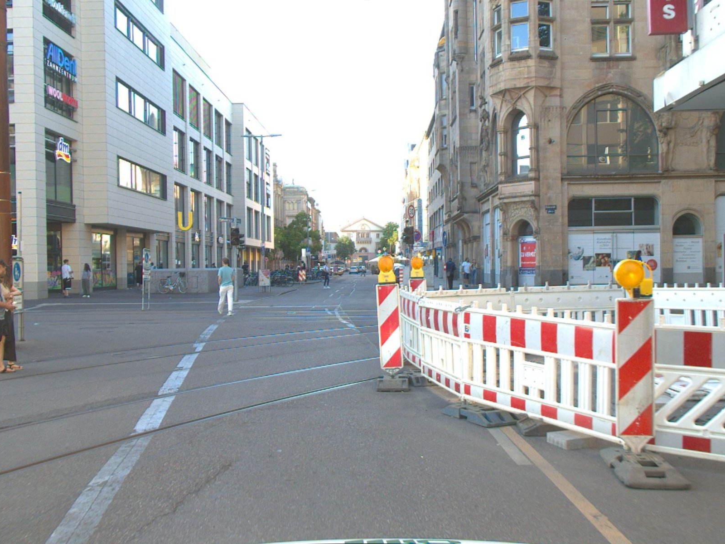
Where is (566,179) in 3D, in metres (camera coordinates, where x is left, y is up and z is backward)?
(-9.74, 4.22, -34.88)

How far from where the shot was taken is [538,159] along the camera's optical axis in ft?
114

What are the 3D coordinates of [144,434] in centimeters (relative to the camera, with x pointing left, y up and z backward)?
(193, -138, -651)

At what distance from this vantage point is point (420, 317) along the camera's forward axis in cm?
1014

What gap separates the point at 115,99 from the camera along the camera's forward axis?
41.9 m

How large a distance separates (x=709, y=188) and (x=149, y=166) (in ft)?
111

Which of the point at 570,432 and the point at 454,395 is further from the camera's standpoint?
the point at 454,395

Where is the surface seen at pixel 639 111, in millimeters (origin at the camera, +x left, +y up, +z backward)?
(-13080, 7242, -34538)

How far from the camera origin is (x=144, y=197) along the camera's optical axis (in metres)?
47.0

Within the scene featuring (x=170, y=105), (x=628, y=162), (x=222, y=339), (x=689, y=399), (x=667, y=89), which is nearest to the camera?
(x=689, y=399)

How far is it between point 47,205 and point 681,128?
30936mm

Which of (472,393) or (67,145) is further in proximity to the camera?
(67,145)

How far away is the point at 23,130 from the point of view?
3507cm

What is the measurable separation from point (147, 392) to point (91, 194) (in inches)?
1363

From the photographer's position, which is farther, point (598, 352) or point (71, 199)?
point (71, 199)

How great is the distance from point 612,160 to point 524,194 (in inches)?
180

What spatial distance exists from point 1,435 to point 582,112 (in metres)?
32.7

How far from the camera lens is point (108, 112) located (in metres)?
40.9

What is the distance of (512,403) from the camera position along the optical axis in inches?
274

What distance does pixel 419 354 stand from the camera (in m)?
10.3

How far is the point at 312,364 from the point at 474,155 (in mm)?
36784

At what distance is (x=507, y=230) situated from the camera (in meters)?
36.1

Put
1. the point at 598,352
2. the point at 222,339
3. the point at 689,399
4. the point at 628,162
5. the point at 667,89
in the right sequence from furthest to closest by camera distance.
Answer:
the point at 628,162
the point at 222,339
the point at 667,89
the point at 689,399
the point at 598,352
